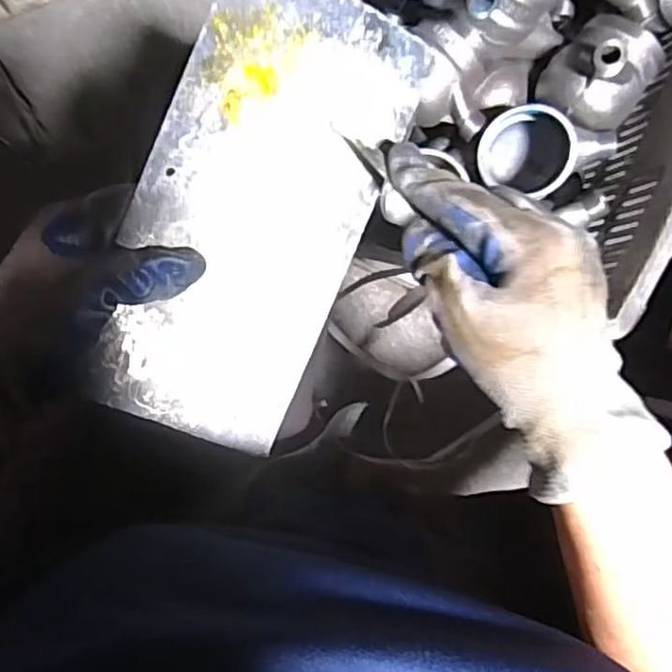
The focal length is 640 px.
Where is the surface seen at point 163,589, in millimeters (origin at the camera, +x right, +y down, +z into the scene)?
(-57, 82, 197)

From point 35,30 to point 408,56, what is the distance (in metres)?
0.558

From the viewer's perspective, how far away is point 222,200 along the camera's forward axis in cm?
32.3

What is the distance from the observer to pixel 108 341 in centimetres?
30.5

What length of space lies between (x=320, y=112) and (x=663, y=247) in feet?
1.155

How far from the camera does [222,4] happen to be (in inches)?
12.12

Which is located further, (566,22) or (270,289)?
(566,22)

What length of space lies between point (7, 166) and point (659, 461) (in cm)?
72.0

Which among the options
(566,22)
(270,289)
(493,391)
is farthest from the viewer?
(566,22)

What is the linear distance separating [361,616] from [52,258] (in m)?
0.197

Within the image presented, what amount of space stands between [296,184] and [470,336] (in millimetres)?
122

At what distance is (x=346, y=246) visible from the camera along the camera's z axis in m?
0.354

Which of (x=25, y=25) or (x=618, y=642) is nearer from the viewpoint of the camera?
(x=618, y=642)

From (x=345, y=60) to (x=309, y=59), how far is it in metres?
0.020

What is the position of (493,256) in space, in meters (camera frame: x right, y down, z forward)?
(0.065, -0.034, 0.293)

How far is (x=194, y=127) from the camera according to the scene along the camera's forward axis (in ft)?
1.014

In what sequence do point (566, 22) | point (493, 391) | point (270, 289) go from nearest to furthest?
1. point (493, 391)
2. point (270, 289)
3. point (566, 22)

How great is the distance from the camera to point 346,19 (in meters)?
0.334

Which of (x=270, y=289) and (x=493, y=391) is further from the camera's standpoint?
(x=270, y=289)

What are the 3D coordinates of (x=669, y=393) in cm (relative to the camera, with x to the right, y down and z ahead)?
(34.7, 6.4, 74.9)

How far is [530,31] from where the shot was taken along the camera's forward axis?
0.623 m

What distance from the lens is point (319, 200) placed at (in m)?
0.346

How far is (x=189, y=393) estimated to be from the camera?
32.7cm
